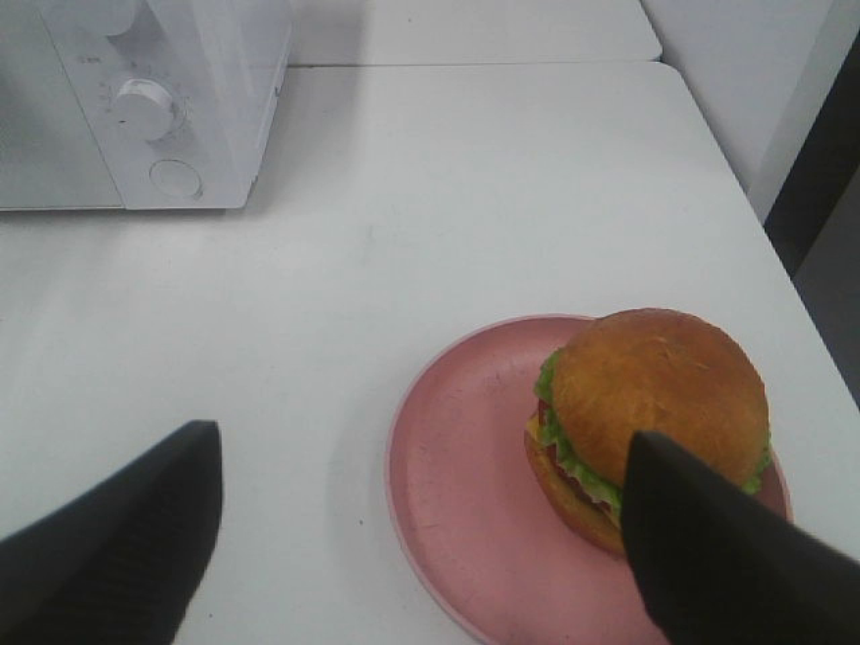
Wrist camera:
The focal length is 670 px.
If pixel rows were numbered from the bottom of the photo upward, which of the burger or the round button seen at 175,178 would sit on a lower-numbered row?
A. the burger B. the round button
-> A
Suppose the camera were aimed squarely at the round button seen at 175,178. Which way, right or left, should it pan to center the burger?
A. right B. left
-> A
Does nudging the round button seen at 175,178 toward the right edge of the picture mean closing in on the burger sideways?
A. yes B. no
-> A
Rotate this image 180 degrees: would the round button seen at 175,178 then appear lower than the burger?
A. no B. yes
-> B
